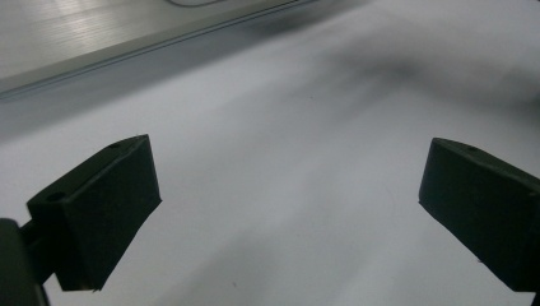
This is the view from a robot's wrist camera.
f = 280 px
1. distance camera the spot at (217, 110)
20.4 cm.
2. Is the distance from the camera to the spot at (142, 109) smaller than the distance from the camera to the spot at (84, 250)? Answer yes or no.
No.
3. Tell me the distance between the spot at (480, 77) and the spot at (312, 54).
16.8 cm.
4. distance from camera to the spot at (480, 77)?
27.0 cm.
